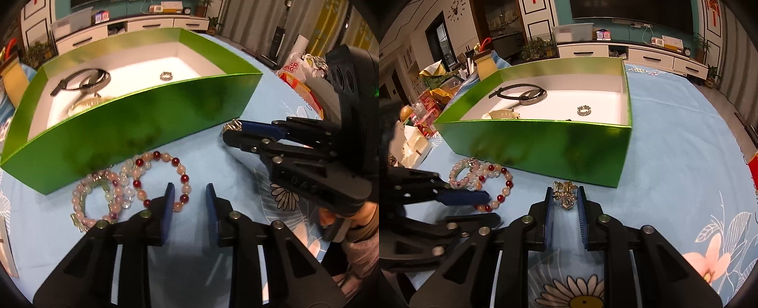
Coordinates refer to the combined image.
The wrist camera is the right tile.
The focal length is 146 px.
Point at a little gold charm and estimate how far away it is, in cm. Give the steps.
Location: (566, 198)
Endpoints: (563, 209), (565, 181)
Size in pixels = √((565 - 563)² + (209 - 181)²) = 28 px
True size ≈ 2.5 cm
Depth = focal length × true size / size in pixels = 146 × 2.5 / 28 = 13.0 cm
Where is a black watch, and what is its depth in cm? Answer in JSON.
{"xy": [526, 95], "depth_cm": 28.4}
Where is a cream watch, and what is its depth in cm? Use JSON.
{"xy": [502, 115], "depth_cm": 22.8}
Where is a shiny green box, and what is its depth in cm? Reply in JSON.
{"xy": [545, 147], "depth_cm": 11.4}
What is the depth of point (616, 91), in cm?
24.9
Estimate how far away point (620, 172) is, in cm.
11.2
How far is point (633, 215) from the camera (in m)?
0.112
